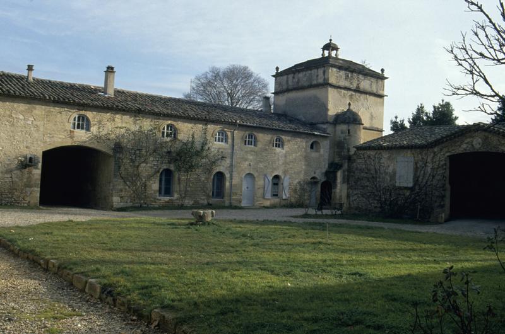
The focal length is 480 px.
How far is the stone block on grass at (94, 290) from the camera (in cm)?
679.3
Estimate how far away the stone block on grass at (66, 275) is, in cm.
762.1
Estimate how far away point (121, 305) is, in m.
6.141
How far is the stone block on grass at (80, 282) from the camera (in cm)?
716.0
